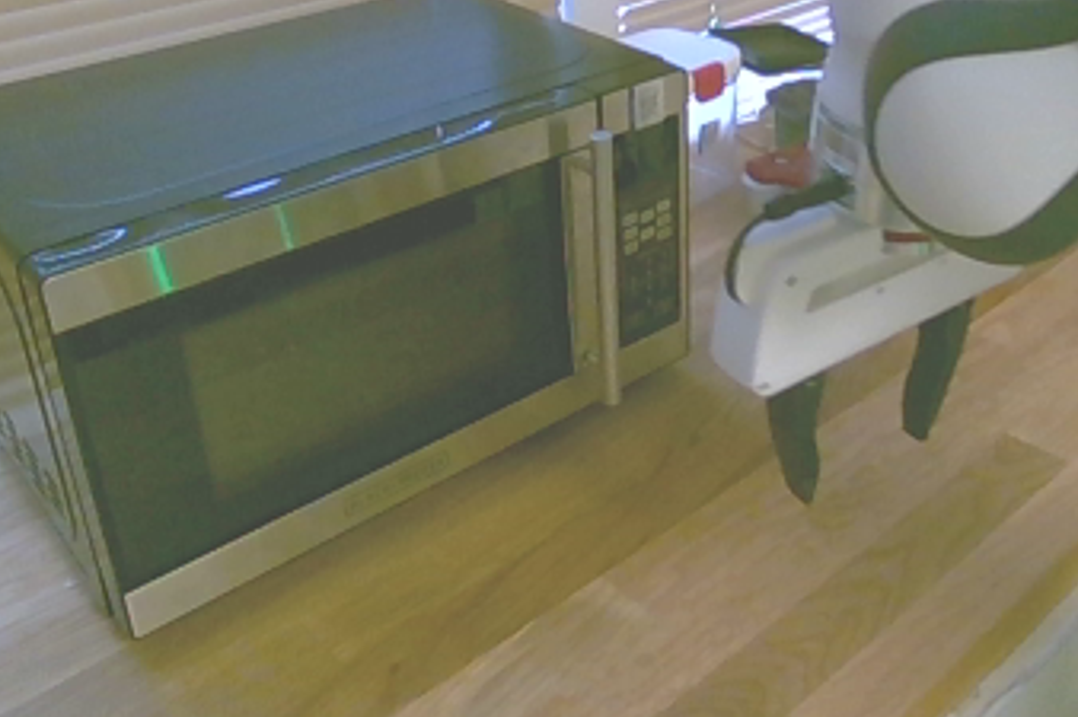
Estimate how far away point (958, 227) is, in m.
0.438
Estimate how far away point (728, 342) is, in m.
0.585
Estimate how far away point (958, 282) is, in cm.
64.6
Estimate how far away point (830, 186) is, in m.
0.580
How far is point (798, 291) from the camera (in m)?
0.568
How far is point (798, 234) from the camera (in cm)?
57.4
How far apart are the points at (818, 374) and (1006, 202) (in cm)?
21.7
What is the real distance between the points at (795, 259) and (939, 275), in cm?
10.7
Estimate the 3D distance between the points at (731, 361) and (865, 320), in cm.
7.1
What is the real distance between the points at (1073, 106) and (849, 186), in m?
0.180
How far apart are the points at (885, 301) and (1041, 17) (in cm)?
23.5
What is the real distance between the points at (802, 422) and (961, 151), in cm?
24.4
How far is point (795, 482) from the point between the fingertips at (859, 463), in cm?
5.1
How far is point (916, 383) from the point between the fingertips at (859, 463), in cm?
5.4
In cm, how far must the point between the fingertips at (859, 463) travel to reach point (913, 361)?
6.3
